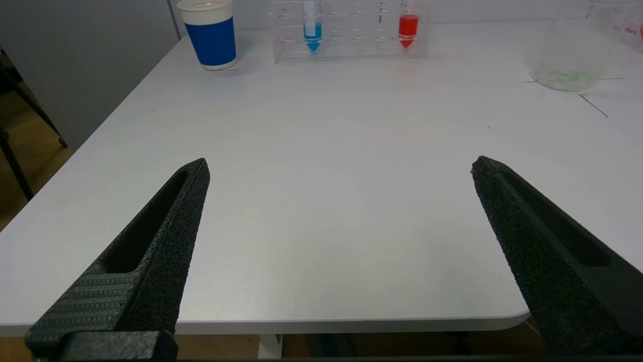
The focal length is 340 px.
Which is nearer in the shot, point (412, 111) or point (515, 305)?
point (515, 305)

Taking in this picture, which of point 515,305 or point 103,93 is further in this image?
point 103,93

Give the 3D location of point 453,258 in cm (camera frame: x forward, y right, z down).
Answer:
(24.8, 9.7, 5.7)

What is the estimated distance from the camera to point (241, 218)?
0.286m

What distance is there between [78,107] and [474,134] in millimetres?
968

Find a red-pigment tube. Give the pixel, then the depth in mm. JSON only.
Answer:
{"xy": [408, 30], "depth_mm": 495}

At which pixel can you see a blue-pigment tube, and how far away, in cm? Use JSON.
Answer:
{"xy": [313, 31], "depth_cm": 51.4}

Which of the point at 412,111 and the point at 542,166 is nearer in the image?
the point at 542,166

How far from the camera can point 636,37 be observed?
0.513 metres

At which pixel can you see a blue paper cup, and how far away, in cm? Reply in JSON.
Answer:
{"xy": [212, 36], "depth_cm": 47.6}

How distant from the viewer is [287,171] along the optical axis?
327mm

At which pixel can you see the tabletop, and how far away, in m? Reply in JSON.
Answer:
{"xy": [322, 201], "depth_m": 0.297}

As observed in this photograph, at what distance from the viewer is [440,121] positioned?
37.8 centimetres

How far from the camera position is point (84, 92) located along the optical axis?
83.6 cm

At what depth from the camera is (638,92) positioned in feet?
1.317

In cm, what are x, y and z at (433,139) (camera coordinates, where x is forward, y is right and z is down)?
(35.4, 11.8, -4.4)

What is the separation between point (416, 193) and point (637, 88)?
34.6cm

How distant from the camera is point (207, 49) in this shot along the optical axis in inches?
19.22

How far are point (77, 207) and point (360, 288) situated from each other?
267mm

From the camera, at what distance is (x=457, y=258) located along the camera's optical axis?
9.77 inches

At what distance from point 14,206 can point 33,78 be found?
3.418ft
